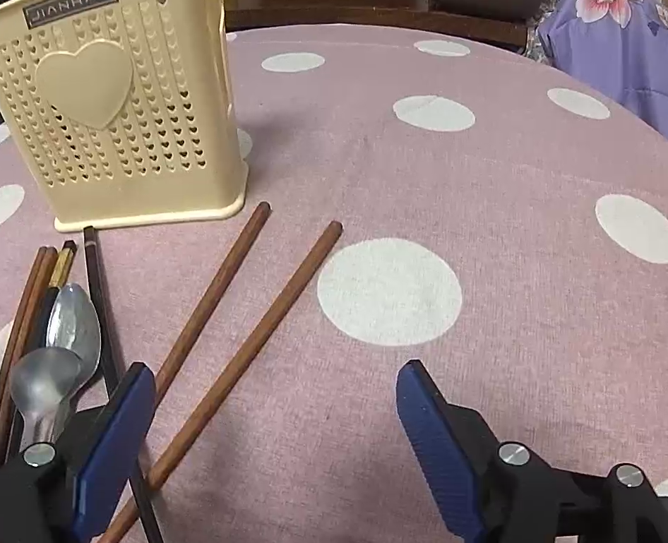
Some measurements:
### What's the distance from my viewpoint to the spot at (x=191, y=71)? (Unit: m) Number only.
0.184

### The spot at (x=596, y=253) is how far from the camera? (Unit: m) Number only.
0.223

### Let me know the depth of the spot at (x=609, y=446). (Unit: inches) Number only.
5.7

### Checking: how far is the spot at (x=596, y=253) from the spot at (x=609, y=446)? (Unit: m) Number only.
0.120

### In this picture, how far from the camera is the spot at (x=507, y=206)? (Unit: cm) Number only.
25.4

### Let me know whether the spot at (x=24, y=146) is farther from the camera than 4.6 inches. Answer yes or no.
Yes

